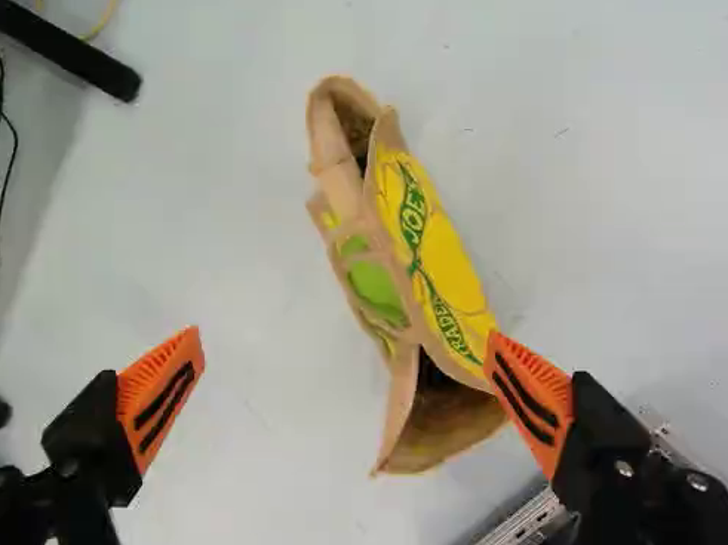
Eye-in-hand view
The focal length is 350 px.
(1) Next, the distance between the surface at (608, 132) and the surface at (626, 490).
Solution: 70.8 cm
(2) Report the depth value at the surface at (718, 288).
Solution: 64.9 cm
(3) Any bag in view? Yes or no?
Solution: yes
